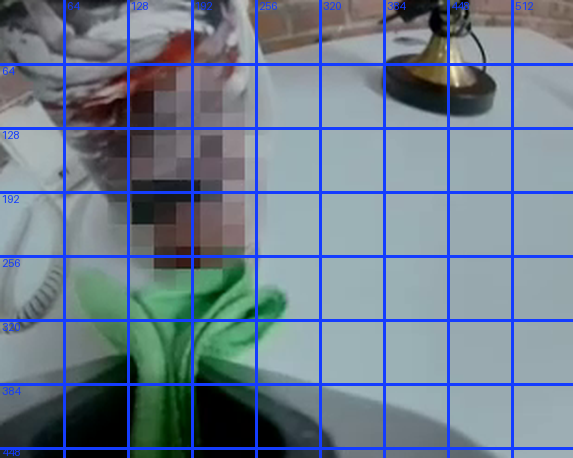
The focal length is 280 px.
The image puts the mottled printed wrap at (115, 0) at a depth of 41 mm.
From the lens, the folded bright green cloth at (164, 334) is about 103 mm away.
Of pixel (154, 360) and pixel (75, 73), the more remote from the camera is pixel (154, 360).
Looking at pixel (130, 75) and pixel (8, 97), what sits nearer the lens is pixel (130, 75).
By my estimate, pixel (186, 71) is 61 mm from the camera.
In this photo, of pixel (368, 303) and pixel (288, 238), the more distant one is pixel (288, 238).
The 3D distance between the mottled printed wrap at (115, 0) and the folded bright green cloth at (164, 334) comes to 114 mm.
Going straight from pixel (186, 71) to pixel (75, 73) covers 28 mm.
